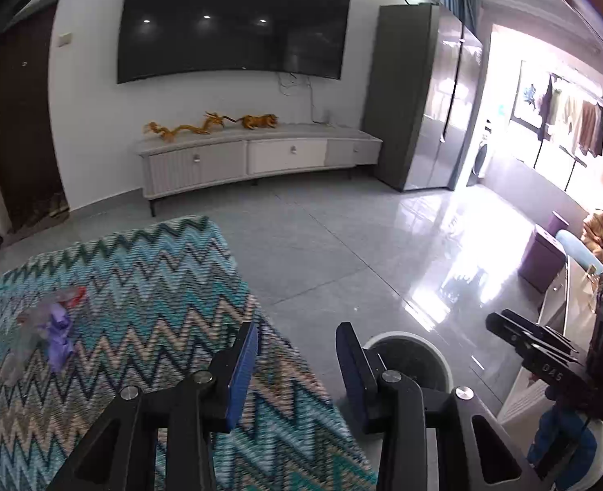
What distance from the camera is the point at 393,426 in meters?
0.054

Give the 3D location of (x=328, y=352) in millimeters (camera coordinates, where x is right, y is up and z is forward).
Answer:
(90, -347, 762)

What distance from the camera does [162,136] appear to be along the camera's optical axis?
47.30 inches

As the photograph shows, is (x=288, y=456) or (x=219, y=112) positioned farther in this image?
(x=219, y=112)

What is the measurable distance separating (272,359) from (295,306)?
2.188 feet

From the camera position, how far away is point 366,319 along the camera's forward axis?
35.04 inches

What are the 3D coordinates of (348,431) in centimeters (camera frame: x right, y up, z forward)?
(4.6, -17.5, 18.8)

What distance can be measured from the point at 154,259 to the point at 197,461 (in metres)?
0.377

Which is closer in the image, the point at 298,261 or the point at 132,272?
the point at 132,272

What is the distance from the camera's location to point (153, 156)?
109.6 centimetres

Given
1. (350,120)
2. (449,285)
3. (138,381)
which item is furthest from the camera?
(350,120)

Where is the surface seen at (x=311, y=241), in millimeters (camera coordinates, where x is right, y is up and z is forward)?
(47, 19, 1241)

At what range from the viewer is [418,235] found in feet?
4.759

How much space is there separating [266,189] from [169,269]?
1394 millimetres

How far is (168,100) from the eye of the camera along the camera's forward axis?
1.172 metres

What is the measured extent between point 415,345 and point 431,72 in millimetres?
1839

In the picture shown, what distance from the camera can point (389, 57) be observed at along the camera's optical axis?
1563 mm

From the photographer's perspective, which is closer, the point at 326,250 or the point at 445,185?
the point at 326,250

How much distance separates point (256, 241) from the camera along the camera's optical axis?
3.922 feet

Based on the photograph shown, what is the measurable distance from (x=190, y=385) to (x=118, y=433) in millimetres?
32

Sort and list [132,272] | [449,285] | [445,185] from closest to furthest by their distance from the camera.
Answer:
[132,272] < [449,285] < [445,185]

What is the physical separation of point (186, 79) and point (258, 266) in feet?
3.976

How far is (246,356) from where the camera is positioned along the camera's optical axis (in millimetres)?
91
